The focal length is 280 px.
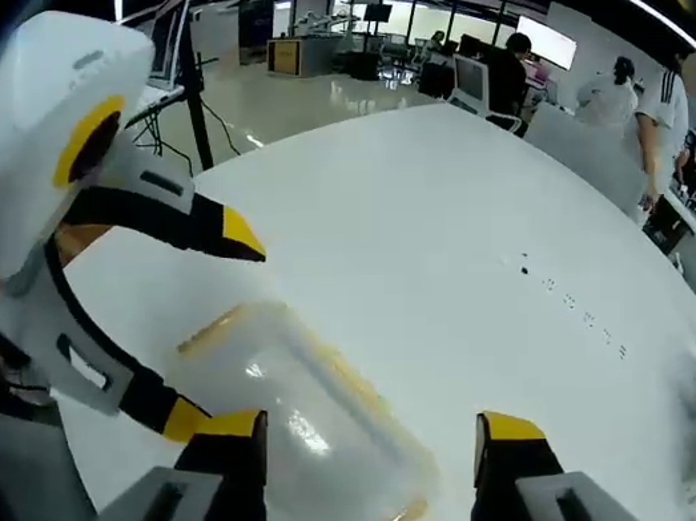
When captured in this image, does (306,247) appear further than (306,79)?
No

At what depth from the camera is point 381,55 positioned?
3.85 m

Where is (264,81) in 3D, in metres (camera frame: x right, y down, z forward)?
(-1.402, -2.926, 3.743)

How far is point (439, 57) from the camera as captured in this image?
3.16 meters

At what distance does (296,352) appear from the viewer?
0.24m

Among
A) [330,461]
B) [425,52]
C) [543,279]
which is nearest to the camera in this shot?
[330,461]

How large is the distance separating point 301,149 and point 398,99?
3375 mm

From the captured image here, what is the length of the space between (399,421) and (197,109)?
78.8cm

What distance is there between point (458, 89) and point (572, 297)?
6.608 feet

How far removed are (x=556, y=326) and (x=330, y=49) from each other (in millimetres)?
5140

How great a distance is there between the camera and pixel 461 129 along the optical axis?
66.9 centimetres

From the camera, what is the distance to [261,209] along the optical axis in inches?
14.91

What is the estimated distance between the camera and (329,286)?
297 millimetres

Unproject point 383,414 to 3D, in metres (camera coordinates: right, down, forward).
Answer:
(0.029, 0.130, 0.210)

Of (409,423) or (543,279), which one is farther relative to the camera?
(543,279)

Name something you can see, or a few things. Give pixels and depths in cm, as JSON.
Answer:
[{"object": "container", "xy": [306, 444], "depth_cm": 19.0}]

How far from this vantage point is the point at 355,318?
273 millimetres

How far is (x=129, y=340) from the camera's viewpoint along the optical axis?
233 mm
